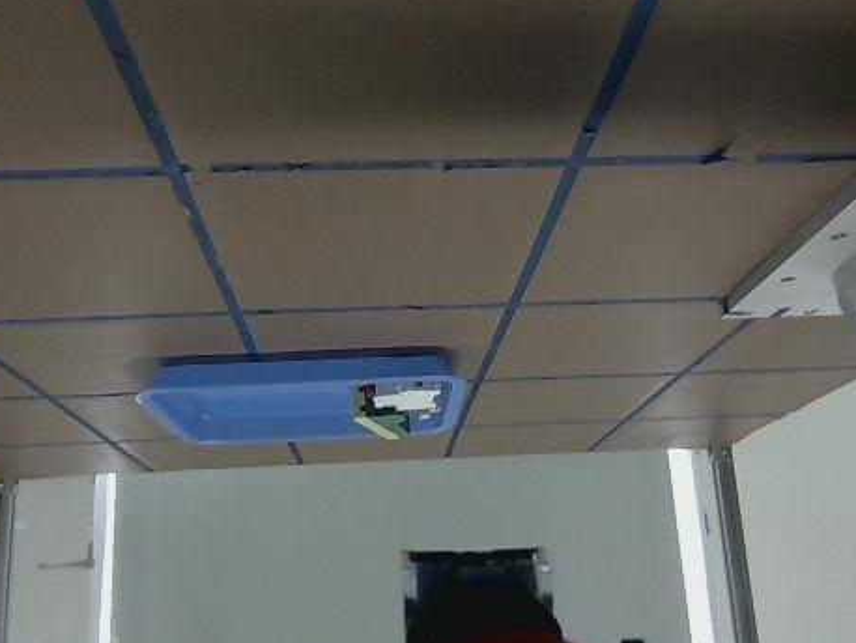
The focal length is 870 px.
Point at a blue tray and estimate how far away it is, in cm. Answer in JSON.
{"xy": [221, 408], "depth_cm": 103.5}
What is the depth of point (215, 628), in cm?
240.4
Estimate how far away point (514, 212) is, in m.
0.585
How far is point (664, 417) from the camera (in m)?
1.234
